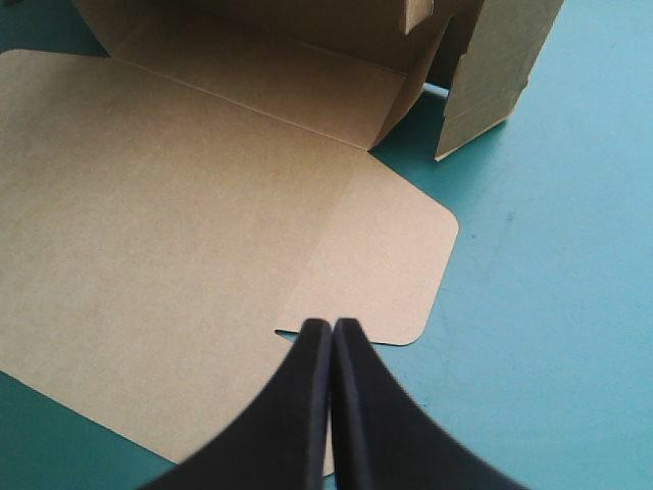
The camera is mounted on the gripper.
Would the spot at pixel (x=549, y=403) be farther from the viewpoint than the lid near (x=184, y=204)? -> no
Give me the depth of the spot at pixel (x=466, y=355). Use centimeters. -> roughly 36.2 centimeters
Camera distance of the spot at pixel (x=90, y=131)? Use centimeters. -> roughly 45.1 centimeters
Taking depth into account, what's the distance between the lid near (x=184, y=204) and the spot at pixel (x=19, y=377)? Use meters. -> roughly 0.166 meters
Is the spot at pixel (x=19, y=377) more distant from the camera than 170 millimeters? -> yes
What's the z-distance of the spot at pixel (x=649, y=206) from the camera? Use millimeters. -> roughly 430 millimeters
